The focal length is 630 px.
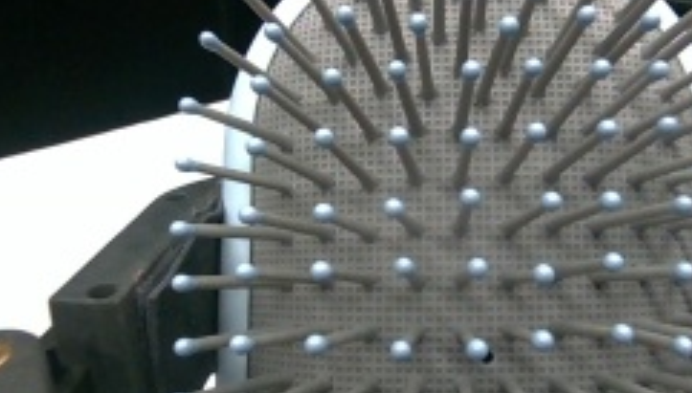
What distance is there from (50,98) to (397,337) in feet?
4.175

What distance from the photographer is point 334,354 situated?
0.084 meters

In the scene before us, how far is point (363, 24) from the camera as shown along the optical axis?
9.4 cm

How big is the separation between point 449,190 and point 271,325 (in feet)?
0.099

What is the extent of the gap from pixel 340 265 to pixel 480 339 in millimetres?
21

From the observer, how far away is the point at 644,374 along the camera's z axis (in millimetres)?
77

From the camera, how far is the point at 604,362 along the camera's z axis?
0.258 feet

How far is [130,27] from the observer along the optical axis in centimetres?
127.6

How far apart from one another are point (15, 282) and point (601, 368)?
1.169 ft

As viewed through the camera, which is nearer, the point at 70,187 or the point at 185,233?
the point at 185,233

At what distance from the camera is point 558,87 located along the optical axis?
0.280 ft

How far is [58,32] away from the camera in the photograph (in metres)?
1.187

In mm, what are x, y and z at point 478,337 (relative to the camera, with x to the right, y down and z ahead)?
(18, 19, 82)

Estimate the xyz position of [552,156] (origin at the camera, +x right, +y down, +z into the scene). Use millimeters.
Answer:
(29, -6, 84)

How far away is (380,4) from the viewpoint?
0.291ft

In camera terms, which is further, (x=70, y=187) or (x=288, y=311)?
(x=70, y=187)

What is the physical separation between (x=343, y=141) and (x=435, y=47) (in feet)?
0.064

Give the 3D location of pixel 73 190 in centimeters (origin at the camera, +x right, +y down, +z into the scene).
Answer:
(-18.9, -0.4, 46.1)

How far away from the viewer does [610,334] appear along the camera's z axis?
0.071 metres

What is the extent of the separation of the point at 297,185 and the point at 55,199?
407 mm
